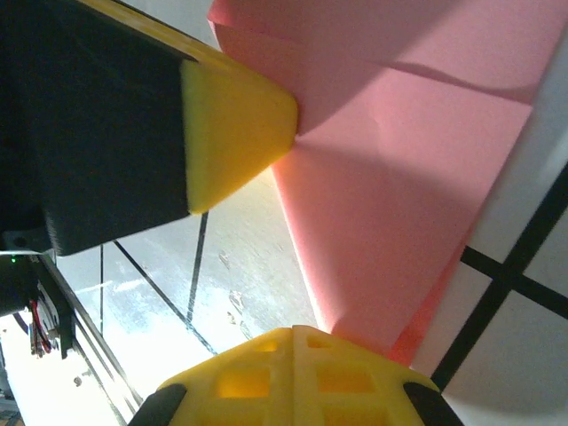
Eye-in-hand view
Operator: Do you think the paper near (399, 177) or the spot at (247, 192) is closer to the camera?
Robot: paper near (399, 177)
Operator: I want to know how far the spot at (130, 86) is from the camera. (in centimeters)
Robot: 6.8
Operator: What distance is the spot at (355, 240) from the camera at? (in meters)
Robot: 0.097
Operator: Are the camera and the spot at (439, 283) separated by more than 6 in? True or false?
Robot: False
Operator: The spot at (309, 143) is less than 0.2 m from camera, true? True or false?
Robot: True
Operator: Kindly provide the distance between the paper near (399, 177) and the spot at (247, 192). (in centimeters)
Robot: 5.7
